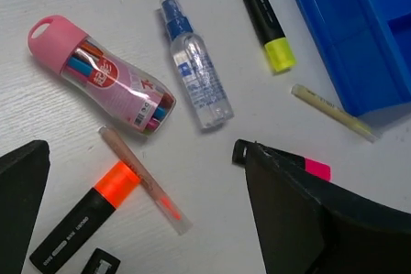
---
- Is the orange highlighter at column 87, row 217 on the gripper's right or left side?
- Left.
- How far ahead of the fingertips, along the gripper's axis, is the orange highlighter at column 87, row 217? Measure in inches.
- ~1.3 inches.
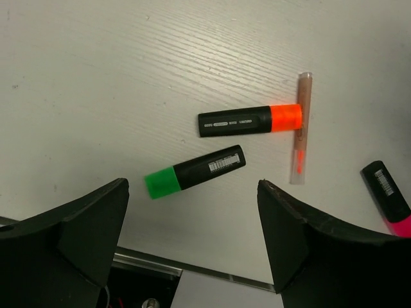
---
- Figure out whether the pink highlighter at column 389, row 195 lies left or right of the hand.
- Right.
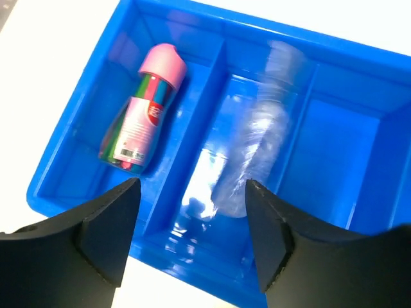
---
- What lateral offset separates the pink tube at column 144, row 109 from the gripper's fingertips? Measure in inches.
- 1.8 inches left.
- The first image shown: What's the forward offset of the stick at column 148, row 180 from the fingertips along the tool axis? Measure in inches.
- ~2.8 inches.
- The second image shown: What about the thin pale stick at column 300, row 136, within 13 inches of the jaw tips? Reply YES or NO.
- YES.
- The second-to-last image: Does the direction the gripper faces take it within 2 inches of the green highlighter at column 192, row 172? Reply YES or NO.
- NO.
